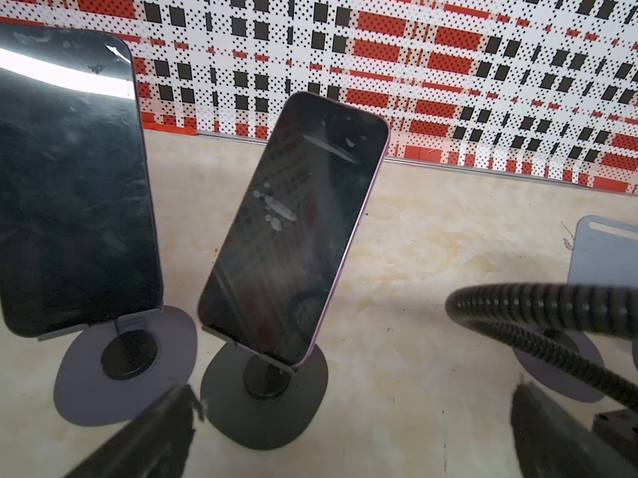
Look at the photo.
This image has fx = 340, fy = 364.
If a bug swapped left and right in a detector, which object would it wrongly call the right one, the black phone near x=46, y=82 or the purple-edged phone near x=271, y=284?
the black phone
If a spotlight sweeping sideways lit the purple-edged phone near x=271, y=284 first and then the black phone near x=46, y=82, which way was it moving, right or left?
left
If the gripper ignored the item closer to the image's bottom edge, which of the purple-edged phone near x=271, y=284 or the black phone near x=46, y=82 would it pick?
the black phone
